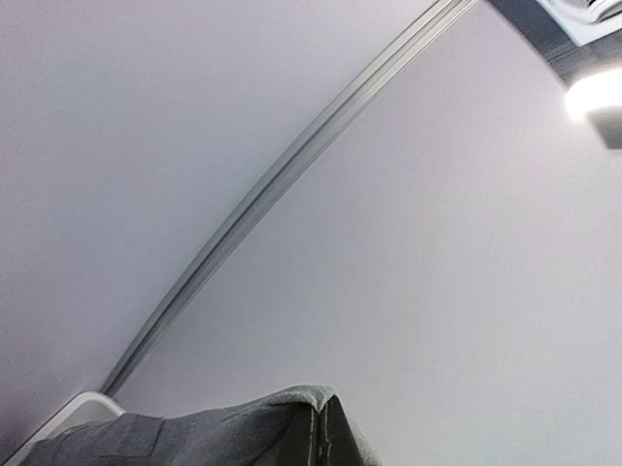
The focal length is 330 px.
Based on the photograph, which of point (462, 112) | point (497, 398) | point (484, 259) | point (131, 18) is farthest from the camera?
point (497, 398)

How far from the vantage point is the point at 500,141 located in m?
0.37

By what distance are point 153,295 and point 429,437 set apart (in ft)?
1.65

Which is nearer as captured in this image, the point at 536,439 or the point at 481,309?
the point at 481,309

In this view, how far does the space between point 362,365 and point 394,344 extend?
58 millimetres

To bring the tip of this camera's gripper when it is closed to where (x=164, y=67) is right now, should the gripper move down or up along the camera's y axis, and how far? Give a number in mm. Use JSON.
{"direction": "up", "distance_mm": 142}

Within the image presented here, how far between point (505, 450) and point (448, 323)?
34.7cm

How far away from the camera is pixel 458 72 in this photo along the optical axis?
1.143 ft

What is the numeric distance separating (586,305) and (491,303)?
0.617ft

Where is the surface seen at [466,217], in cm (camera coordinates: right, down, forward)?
(19.2, -2.8, 39.4)

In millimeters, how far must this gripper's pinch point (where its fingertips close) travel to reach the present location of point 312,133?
323

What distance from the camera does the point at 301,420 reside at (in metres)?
0.07

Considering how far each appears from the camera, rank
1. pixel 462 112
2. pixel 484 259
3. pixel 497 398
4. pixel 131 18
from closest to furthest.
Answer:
pixel 131 18 < pixel 462 112 < pixel 484 259 < pixel 497 398

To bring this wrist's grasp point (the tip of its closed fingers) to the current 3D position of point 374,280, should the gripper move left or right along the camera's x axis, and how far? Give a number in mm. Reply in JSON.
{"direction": "right", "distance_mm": 75}

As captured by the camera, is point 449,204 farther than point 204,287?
No

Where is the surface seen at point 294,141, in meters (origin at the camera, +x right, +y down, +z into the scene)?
(-0.026, -0.115, 0.370)

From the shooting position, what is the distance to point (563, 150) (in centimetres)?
35.8

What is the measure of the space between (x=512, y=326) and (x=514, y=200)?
18.8 cm

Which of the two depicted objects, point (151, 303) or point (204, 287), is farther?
point (204, 287)

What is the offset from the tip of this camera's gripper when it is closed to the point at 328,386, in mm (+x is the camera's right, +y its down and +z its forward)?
(17, 175, 380)

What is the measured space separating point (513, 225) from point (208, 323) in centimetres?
46.4

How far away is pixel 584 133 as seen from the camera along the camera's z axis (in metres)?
0.35

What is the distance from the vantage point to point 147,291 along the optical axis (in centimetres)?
36.8

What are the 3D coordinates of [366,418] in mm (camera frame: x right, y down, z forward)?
(82, 295, 481)

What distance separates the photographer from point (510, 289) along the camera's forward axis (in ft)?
1.34

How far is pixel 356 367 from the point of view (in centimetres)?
46.0

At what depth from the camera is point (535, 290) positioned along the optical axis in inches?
15.86
